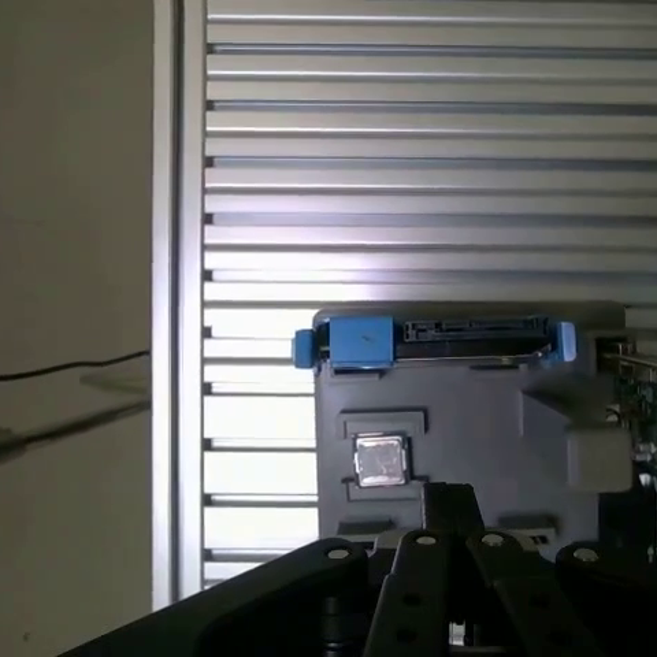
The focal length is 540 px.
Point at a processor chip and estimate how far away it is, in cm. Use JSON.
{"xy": [382, 452], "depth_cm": 36.2}
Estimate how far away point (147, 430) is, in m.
1.188
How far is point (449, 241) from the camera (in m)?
0.379
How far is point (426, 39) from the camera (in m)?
0.375
